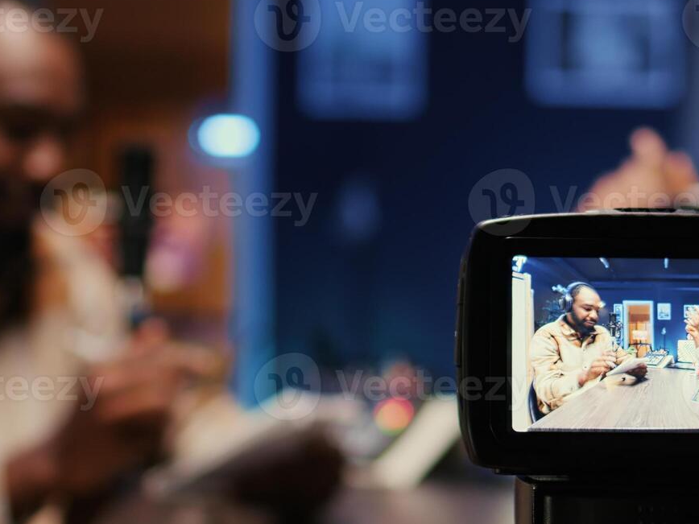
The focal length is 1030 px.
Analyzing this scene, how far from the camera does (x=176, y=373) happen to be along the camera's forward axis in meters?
2.67

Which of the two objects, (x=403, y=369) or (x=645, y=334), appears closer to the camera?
(x=645, y=334)

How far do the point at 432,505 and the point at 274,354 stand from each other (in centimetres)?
61

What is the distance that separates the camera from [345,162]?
8.91 feet

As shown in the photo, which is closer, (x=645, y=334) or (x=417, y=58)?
(x=645, y=334)

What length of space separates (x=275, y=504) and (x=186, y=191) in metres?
0.81

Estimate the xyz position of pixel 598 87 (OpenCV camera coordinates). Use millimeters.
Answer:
(660, -465, 2671)

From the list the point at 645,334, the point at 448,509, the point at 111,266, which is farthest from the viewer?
the point at 111,266

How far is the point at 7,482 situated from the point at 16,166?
0.75 m

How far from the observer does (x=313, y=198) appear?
2706 millimetres

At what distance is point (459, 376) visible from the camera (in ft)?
2.70

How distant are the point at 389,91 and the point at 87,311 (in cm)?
93

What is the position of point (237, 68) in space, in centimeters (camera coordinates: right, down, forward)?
(-28, -50, 270)

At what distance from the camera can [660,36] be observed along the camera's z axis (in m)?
2.66

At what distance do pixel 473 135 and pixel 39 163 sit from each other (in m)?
1.08

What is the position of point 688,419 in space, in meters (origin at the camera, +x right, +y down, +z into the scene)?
(0.28, 0.13, 0.84)

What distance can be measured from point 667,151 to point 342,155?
0.86 m

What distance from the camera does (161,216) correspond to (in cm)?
269

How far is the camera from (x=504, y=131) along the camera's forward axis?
269 centimetres

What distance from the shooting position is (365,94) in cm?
270

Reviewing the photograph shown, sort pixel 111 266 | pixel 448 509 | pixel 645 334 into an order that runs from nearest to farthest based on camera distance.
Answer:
pixel 645 334 → pixel 448 509 → pixel 111 266

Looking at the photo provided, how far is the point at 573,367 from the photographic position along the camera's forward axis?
859 mm

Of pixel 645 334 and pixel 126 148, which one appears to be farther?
pixel 126 148
